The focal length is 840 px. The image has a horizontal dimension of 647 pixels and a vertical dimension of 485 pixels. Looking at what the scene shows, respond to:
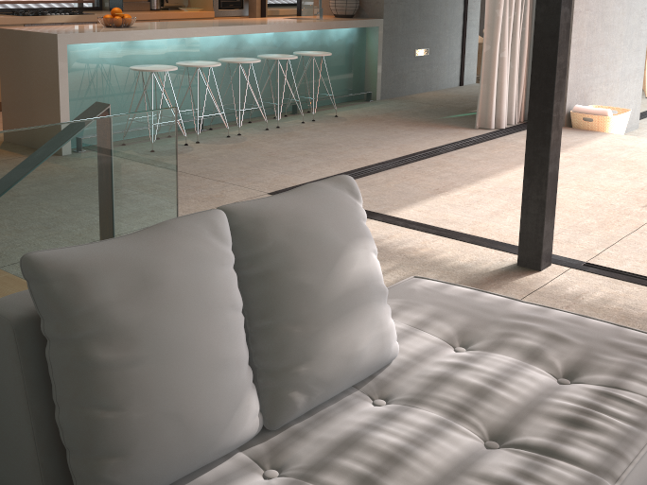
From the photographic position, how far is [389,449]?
5.86 feet

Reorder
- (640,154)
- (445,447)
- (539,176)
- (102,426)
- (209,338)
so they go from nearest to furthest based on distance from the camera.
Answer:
(102,426), (209,338), (445,447), (539,176), (640,154)

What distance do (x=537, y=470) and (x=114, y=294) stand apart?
0.91 m

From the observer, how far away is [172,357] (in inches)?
62.5

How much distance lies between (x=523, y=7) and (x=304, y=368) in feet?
21.3

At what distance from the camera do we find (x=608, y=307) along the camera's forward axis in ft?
11.9

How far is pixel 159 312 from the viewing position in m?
1.57

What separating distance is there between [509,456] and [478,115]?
6.07 meters

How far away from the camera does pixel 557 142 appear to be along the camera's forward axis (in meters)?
3.91

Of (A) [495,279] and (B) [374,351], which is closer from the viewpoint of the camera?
(B) [374,351]

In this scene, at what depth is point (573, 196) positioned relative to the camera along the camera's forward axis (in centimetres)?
548

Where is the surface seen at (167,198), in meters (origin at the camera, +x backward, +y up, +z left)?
(-2.47, 0.13, 0.46)

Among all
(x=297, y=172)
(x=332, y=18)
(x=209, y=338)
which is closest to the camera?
(x=209, y=338)

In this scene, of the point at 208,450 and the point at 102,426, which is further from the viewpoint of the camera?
the point at 208,450

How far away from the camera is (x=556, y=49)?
371cm

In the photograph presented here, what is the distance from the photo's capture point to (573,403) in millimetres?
2012

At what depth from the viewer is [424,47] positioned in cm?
971

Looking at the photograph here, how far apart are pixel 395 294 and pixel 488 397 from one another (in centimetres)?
71

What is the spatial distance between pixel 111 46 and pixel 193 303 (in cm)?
531

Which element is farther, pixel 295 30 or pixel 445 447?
pixel 295 30

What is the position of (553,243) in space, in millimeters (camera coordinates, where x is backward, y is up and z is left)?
(-4525, -2, -1236)

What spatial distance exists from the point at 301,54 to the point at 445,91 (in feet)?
9.44

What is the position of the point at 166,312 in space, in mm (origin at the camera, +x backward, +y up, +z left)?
(-1585, -128, 294)
